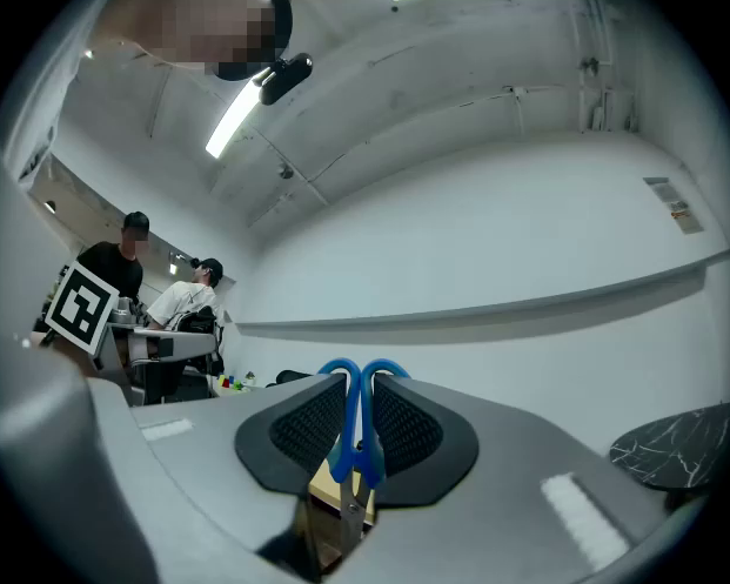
Between the surface at (463, 368) and the surface at (335, 216), the one lying at greater depth is the surface at (335, 216).
Comparing the surface at (477, 369) and the surface at (211, 193), the more distant object is the surface at (211, 193).
The 3D distance between the surface at (477, 369) and the surface at (518, 363) comes to 21 cm.
Comparing how far the surface at (449, 301) and the surface at (309, 169) are from the camera, the farther is the surface at (309, 169).
The surface at (518, 363) lies at roughly 69 cm from the camera.
Taking depth into account, the surface at (335, 216) and the surface at (463, 368) are 187 cm apart.
